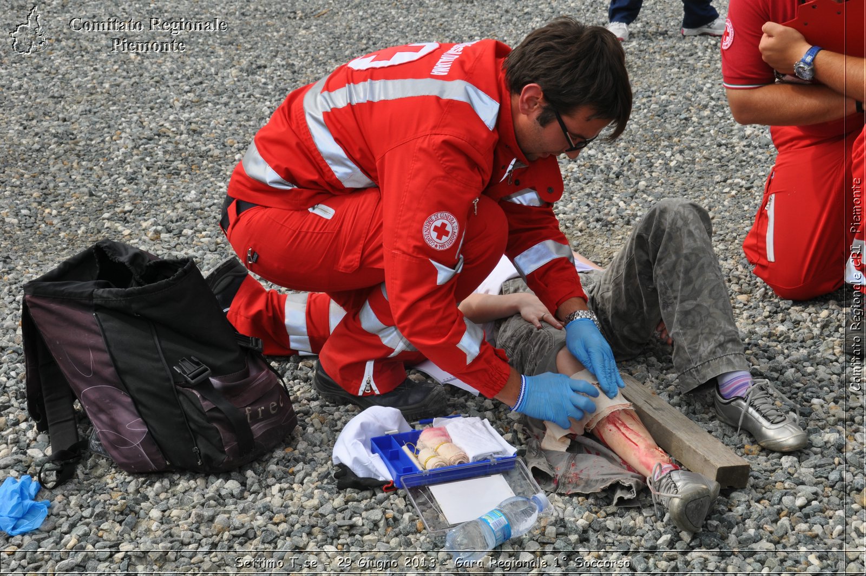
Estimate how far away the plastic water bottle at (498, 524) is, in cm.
242.4
